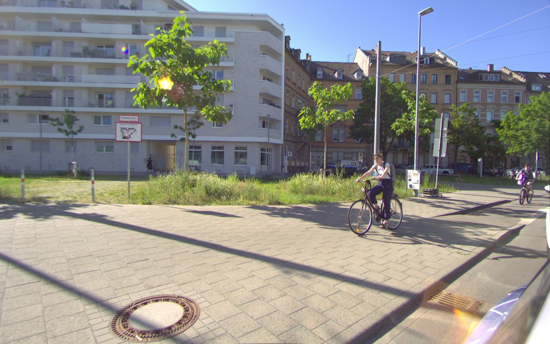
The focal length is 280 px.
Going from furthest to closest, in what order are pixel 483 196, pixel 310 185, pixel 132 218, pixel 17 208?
pixel 483 196 > pixel 310 185 > pixel 17 208 > pixel 132 218

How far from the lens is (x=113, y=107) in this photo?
108ft

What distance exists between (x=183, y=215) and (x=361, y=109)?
32.5 m

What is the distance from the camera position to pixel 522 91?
51587 millimetres

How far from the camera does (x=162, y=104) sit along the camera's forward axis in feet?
33.3

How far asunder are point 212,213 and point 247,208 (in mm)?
1152

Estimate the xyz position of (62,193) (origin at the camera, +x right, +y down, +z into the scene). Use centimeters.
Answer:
(-772, 87, 1050)

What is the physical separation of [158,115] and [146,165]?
7.20 metres

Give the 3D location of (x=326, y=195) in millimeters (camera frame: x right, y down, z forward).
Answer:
(2189, 1031, 11385)

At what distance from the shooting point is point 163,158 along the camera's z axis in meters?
35.4

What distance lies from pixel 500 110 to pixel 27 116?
72.1m

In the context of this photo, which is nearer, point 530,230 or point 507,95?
point 530,230

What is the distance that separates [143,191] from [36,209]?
9.72ft

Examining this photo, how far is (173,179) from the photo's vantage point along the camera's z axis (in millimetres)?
11199

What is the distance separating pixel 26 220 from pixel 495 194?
20190mm

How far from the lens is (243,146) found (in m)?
34.8

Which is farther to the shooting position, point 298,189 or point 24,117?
point 24,117

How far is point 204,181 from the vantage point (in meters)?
10.2

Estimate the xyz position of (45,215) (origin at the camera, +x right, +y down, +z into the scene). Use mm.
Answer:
(-5142, 1023, 6463)

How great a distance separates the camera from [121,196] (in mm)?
9745

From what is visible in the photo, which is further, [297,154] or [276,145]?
[297,154]

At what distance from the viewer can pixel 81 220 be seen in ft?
19.6

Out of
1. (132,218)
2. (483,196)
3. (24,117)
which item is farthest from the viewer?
(24,117)
